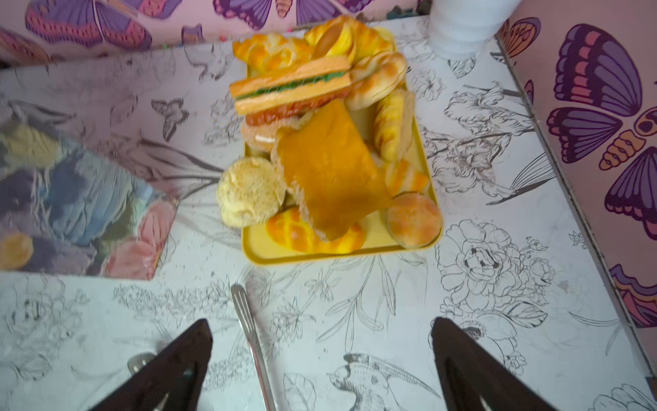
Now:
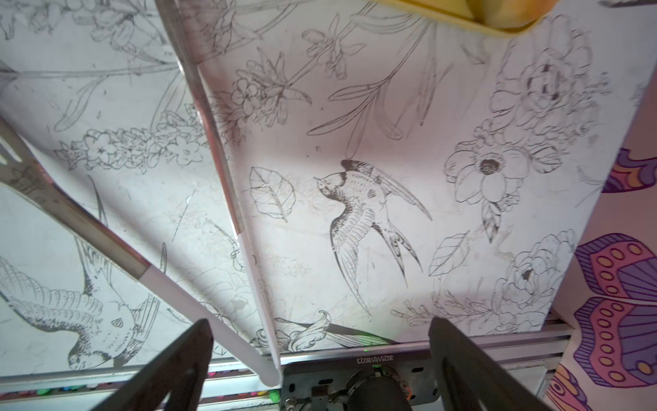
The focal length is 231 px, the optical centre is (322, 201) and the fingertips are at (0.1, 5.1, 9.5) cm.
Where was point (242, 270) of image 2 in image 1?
out of view
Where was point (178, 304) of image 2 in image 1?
out of view
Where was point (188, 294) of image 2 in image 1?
out of view
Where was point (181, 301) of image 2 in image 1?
out of view
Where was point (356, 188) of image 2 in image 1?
[360, 377]
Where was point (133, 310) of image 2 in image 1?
out of view
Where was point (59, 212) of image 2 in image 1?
out of view
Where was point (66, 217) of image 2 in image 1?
out of view
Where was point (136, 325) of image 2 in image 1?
out of view
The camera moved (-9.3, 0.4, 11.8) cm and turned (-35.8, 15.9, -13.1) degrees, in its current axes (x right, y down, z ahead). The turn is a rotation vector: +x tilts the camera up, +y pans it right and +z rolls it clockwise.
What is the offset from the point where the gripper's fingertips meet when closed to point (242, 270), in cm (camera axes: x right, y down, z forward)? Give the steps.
Match in image 1: out of view, so can't triangulate
Estimated depth ≈ 20.1 cm
Right of the camera ≈ -7.0 cm
Down from the camera ≈ 5.6 cm
From the fingertips = (right, down, depth) − fingertips = (-7.0, 5.6, 20.1) − (0.1, 5.1, 9.5) = (-7.1, 0.5, 10.6) cm
Between the fingers? no
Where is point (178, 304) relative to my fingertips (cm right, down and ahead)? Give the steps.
Match in image 1: out of view, so can't triangulate
Estimated depth ≈ 17.8 cm
Right of the camera ≈ -11.2 cm
Down from the camera ≈ 7.4 cm
From the fingertips = (right, down, depth) − fingertips = (-11.2, 7.4, 17.8) − (0.1, 5.1, 9.5) = (-11.3, 2.3, 8.3) cm
Between the fingers? no
